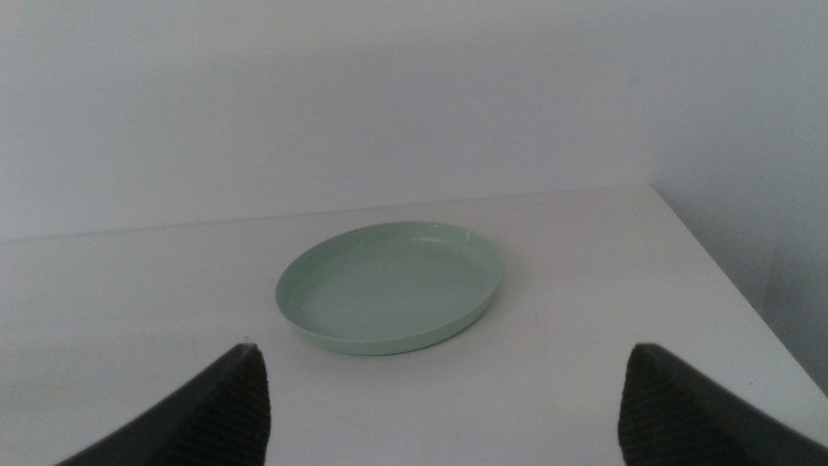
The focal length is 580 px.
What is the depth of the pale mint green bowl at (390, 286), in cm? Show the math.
Real size ≈ 17.8 cm
Opposite edges: (280, 306), (501, 270)
Size in the image = √((501 - 280)² + (306 - 270)²) = 224 px
Distance = focal length · real size / size in the image = 580 · 17.8 / 224 = 46.1 cm
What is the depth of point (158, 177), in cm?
63.7
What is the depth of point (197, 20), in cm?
56.3
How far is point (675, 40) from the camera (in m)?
0.555
